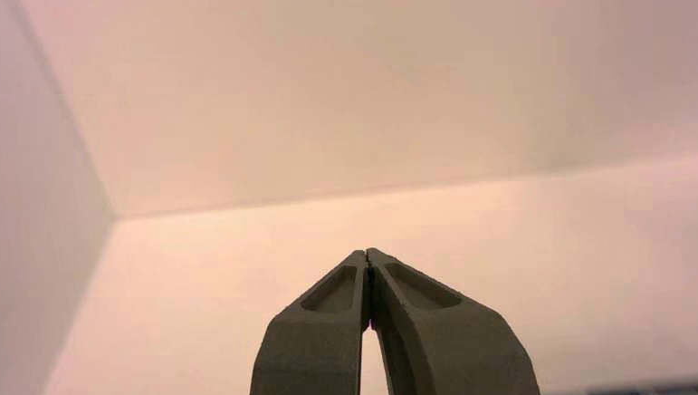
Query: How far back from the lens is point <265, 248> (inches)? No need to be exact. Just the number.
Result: 23
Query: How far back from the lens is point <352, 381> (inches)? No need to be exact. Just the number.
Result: 3
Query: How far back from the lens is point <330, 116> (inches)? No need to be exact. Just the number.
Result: 24
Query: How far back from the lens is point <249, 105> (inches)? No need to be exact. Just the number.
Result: 22
